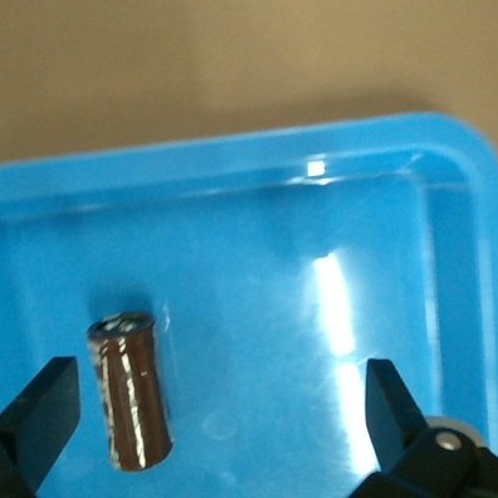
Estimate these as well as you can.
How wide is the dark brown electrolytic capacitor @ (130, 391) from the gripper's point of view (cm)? Roughly 2.5 centimetres.
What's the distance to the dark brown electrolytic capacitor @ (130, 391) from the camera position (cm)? Its depth is about 20.3 centimetres.
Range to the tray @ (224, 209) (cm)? About 22.2 centimetres.
